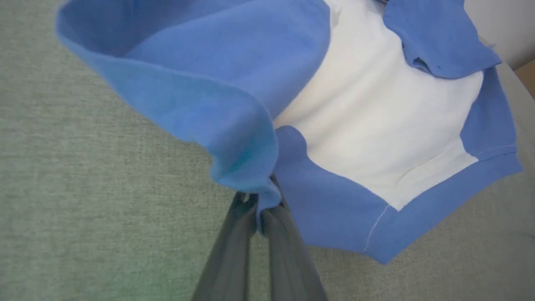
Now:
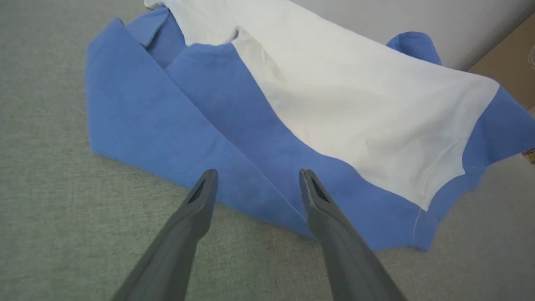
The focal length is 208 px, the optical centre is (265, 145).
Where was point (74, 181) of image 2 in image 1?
[145, 129]
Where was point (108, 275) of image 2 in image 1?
[175, 224]
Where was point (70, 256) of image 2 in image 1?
[141, 201]
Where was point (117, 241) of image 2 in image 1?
[184, 193]
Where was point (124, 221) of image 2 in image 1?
[191, 175]
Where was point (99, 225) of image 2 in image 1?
[168, 175]
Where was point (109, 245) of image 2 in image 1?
[177, 196]
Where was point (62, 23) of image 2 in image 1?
out of view
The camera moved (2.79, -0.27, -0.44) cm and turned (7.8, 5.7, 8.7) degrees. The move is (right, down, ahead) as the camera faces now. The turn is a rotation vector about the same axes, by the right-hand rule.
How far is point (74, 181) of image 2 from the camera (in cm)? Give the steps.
Same point in image 1: (145, 129)
Lens distortion: too large to triangulate
Estimated depth ~ 10.8 cm
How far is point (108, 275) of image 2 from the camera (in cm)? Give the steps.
Same point in image 1: (175, 224)
Lens distortion: too large to triangulate
Estimated depth ~ 9.5 cm
